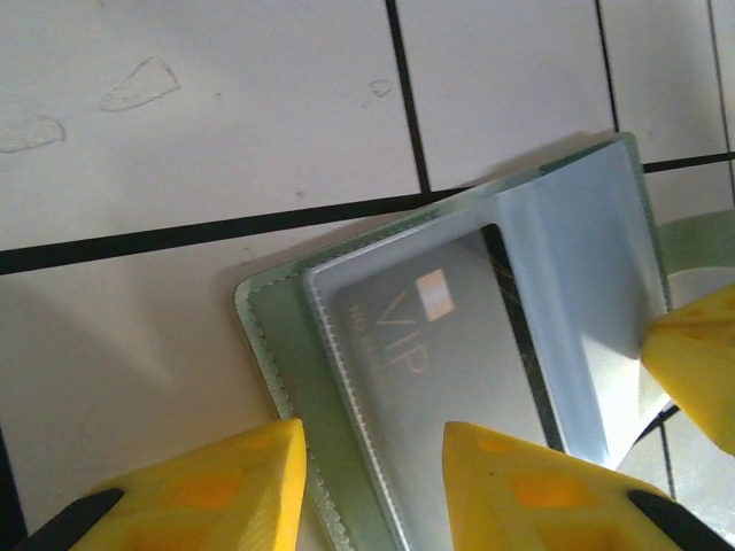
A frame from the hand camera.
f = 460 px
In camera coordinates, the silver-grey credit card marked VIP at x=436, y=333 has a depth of 4.3 inches.
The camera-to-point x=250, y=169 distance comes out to 3.8 inches.
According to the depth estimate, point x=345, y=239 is 4.1 inches from the camera.
